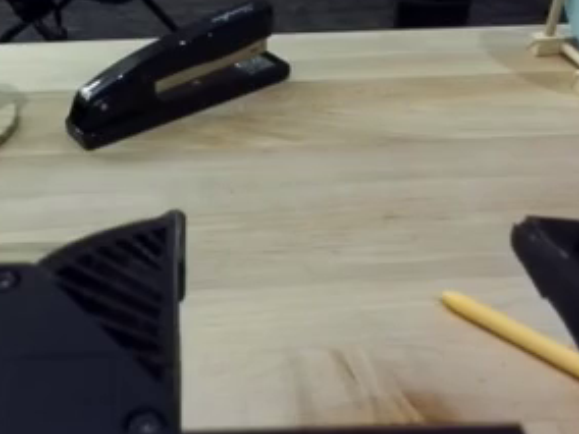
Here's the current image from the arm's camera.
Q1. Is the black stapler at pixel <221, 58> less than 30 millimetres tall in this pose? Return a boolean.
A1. false

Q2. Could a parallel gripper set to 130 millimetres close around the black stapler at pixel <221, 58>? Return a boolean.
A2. true

